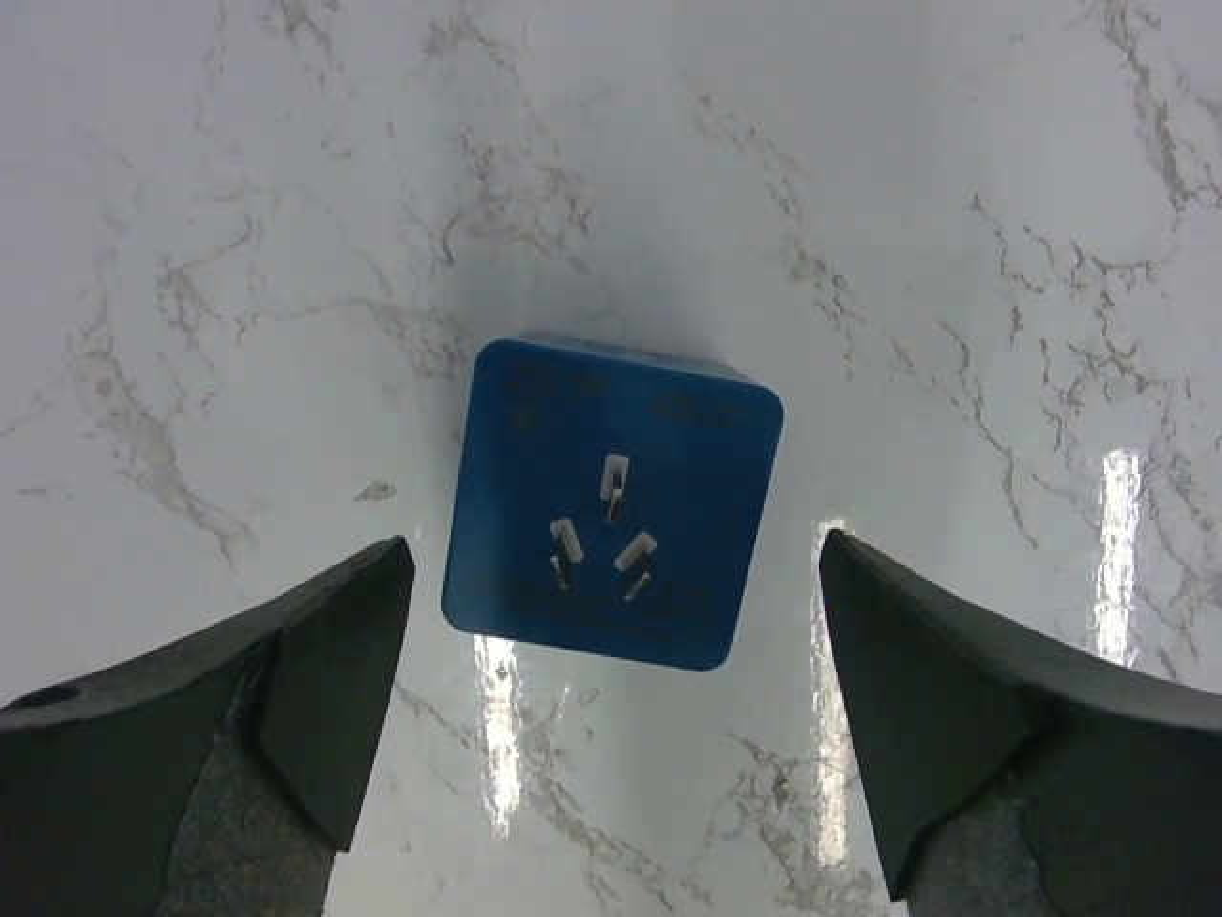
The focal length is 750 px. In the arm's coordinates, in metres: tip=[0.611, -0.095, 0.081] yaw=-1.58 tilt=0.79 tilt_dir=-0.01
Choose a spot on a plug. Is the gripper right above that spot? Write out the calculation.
Plug: at (617, 469)
Going straight down, the gripper lands at: (613, 554)
Gap right in the picture ≈ 0.001 m
Gap up in the picture ≈ 0.018 m
Picture right, in the arm's axes = (cos(yaw), sin(yaw)) = (cos(-1.58), sin(-1.58)) = (-0.009, -1.000)
Picture up, in the arm's axes = (-sin(yaw), cos(yaw)) = (1.000, -0.009)
Move = gap right × picture right + gap up × picture up = 0.001 × (-0.009, -1.000) + 0.018 × (1.000, -0.009) = (0.018, -0.001) m
Target = tip + move = (0.611, -0.095) + (0.018, -0.001) = (0.629, -0.096) m
Distance to move = √(0.018² + (-0.001)²) = 0.018 m
Lined up (within 0.02 m)? 0.018 < 0.02, so yes
